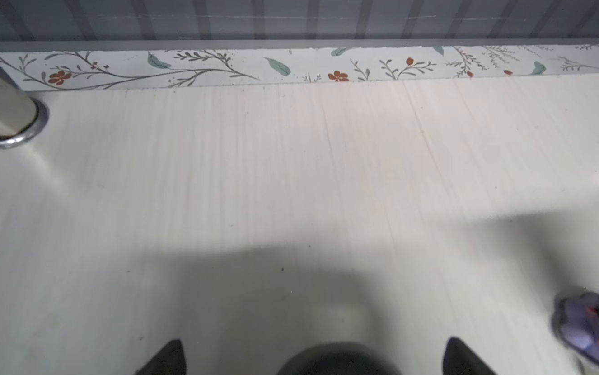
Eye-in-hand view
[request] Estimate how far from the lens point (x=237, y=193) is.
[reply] 14.6 cm
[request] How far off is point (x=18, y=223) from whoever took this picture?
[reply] 13.4 cm
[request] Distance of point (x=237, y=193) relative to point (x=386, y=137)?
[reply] 8.5 cm
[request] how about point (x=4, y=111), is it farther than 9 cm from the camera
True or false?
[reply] True
